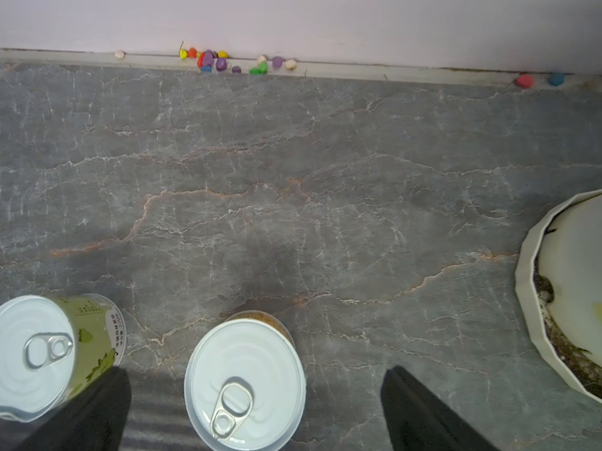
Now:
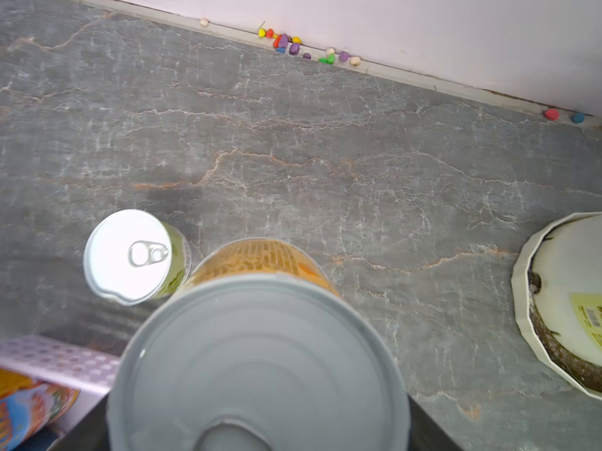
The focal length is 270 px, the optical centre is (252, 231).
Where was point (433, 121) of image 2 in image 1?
[387, 115]
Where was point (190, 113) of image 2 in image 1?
[110, 158]
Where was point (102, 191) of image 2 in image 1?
[17, 267]
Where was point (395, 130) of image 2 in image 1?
[345, 133]
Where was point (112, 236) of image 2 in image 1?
[4, 333]
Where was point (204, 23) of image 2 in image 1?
[120, 55]
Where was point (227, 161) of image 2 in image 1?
[156, 205]
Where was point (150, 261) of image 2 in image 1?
[50, 358]
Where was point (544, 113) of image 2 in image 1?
[516, 81]
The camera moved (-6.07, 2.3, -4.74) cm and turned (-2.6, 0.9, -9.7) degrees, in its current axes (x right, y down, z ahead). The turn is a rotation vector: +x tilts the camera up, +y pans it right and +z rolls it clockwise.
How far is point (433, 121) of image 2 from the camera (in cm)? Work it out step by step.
Same point in image 1: (387, 115)
Lens distortion: small, but non-square pixels can throw off triangulation
Depth: about 30.0 cm
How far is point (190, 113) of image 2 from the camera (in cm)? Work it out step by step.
Same point in image 1: (110, 158)
Lens distortion: small, but non-square pixels can throw off triangulation
Depth: about 31.1 cm
